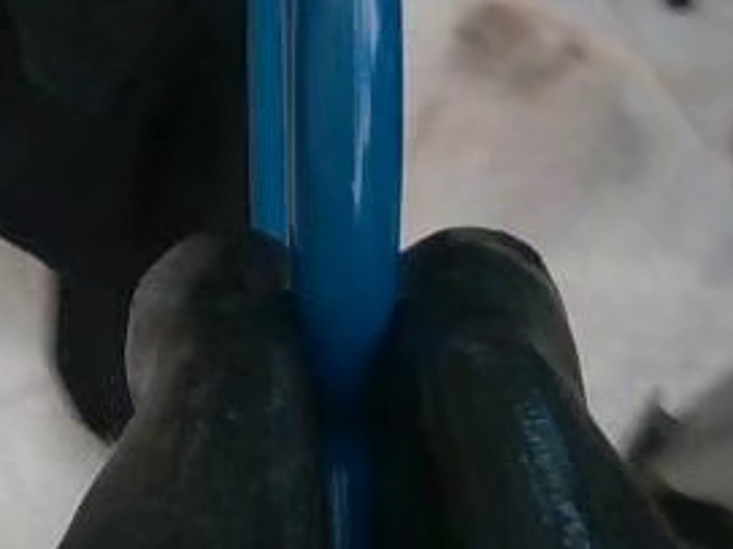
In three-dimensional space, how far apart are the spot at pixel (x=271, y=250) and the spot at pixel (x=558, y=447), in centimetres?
3 cm.

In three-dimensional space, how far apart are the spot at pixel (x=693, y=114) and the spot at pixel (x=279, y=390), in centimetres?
92 cm.

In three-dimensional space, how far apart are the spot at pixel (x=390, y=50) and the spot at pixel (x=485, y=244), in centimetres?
2 cm.

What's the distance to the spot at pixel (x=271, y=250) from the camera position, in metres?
0.09 m.

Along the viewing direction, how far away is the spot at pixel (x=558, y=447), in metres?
0.07 m.

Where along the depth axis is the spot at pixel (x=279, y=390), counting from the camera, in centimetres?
7 cm.

